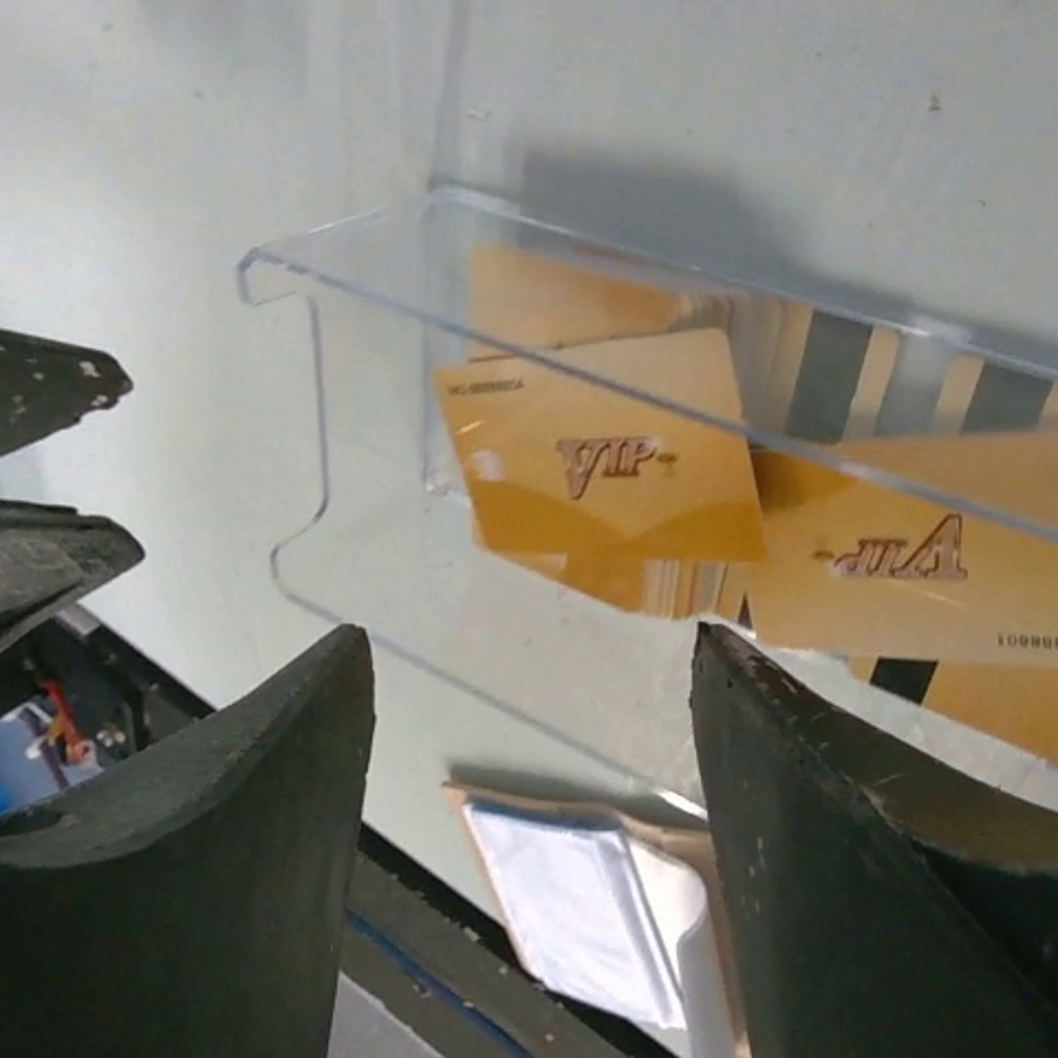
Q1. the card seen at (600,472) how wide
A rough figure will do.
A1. approximately 5 cm

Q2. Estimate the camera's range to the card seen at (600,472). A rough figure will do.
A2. approximately 23 cm

